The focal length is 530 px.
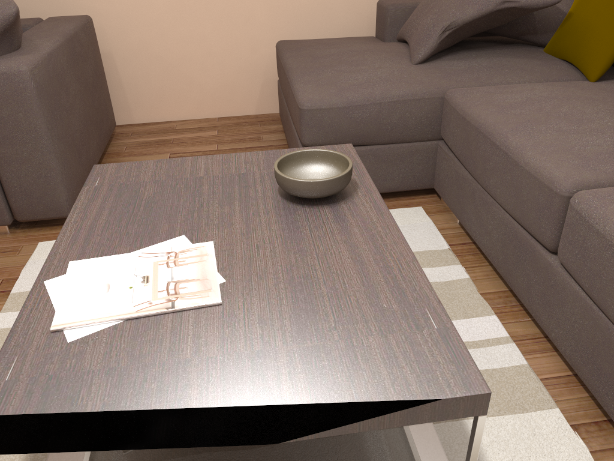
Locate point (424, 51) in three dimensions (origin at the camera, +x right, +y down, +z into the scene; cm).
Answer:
(57, -86, 256)

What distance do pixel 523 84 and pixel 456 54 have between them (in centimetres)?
48

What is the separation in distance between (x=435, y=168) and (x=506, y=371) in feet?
3.86

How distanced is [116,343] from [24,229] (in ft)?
5.92

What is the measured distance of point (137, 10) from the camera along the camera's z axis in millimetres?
3369

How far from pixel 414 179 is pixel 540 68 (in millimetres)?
790

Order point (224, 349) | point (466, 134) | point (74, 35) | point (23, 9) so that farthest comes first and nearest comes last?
point (23, 9)
point (74, 35)
point (466, 134)
point (224, 349)

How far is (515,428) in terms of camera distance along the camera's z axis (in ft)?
4.82

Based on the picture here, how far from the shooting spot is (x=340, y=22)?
3.57 meters

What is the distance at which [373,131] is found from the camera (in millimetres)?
2409

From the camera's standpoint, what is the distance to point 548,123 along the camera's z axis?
6.16ft

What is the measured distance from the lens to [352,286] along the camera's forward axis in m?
1.13

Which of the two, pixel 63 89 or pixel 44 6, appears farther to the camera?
pixel 44 6

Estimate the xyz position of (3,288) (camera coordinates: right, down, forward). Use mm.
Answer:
(-1206, 230, 2112)

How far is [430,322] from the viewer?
3.37 feet

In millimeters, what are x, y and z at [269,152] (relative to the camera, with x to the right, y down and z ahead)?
(-125, -261, 1775)

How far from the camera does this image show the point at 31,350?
1.00 metres

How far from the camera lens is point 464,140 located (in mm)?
2166

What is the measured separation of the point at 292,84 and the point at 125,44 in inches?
59.3

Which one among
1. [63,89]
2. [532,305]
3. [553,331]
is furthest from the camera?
[63,89]

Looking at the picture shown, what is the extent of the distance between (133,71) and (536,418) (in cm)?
316

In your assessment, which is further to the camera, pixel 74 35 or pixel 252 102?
pixel 252 102
